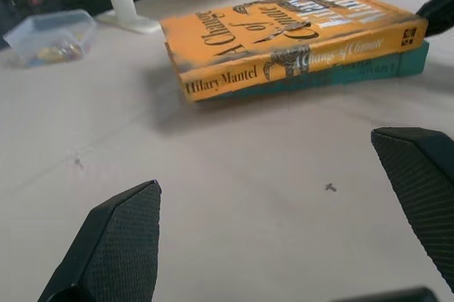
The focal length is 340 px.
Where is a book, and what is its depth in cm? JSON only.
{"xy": [233, 48], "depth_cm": 31.0}
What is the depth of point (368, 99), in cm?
31.6
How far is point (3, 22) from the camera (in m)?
0.591
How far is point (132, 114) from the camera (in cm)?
32.9
